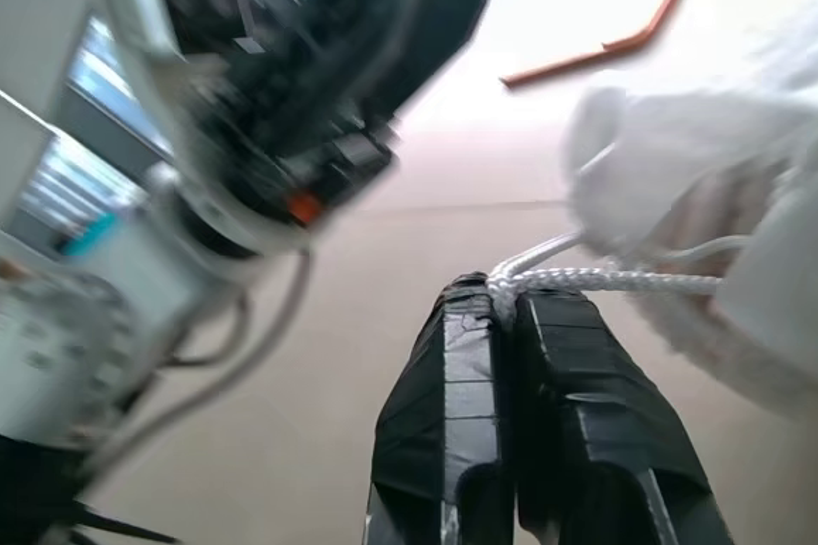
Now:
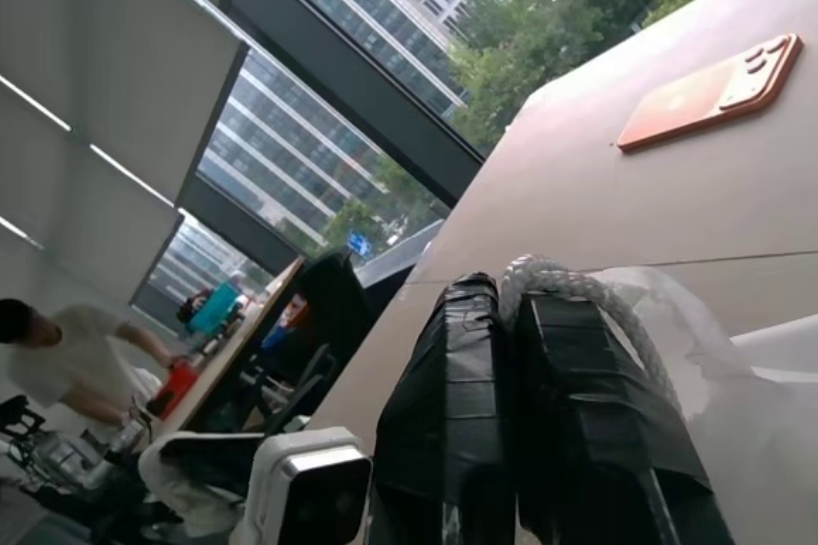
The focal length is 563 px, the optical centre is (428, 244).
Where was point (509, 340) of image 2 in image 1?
on the gripper
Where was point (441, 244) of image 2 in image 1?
hidden
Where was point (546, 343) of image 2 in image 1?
on the gripper
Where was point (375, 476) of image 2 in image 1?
on the gripper
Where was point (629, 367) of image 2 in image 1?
on the gripper
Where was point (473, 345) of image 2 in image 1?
on the gripper
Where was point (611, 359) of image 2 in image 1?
on the gripper
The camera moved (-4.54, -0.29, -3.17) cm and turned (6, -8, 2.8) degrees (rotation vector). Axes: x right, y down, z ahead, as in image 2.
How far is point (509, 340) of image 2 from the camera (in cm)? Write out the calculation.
Same point in image 1: it moves with the camera, so can't triangulate
Estimated depth ≈ 7.9 cm
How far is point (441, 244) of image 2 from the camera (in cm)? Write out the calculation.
Same point in image 1: hidden, so can't triangulate
Estimated depth ≈ 71.7 cm
